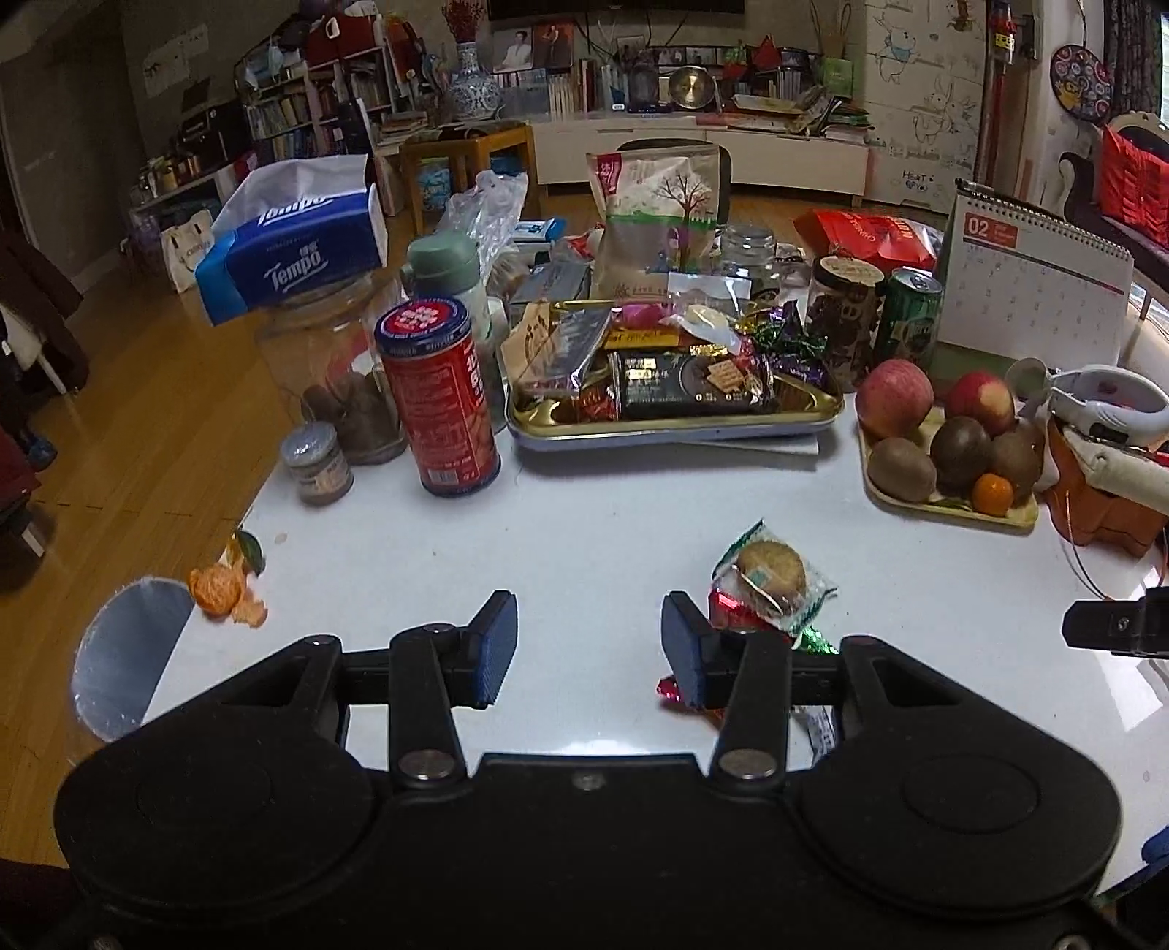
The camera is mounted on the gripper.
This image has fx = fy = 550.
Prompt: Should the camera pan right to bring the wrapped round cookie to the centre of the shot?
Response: yes

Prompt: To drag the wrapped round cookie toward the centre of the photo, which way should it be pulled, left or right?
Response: left

